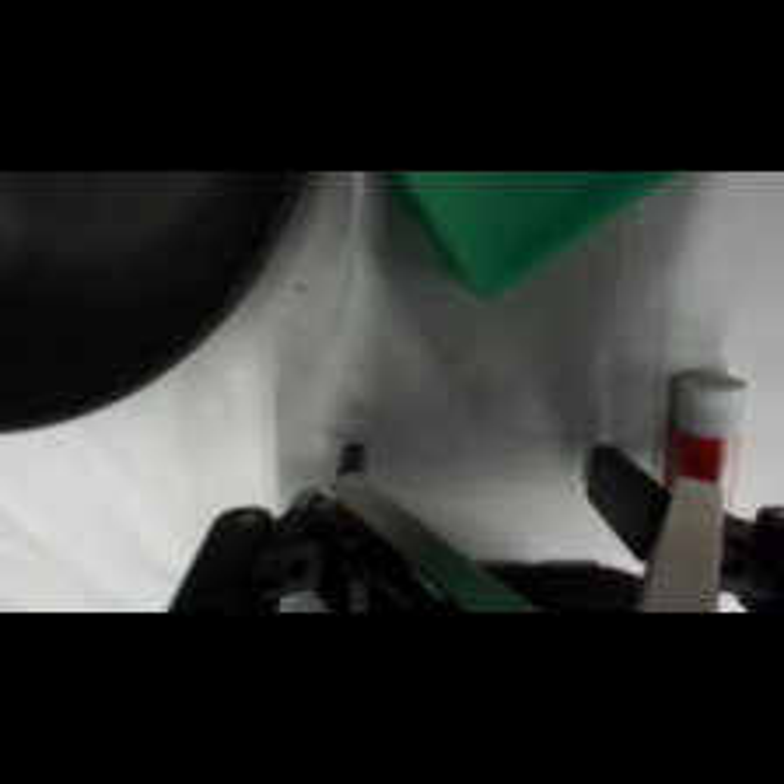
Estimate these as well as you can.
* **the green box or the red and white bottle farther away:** The red and white bottle
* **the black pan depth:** 0.138 meters
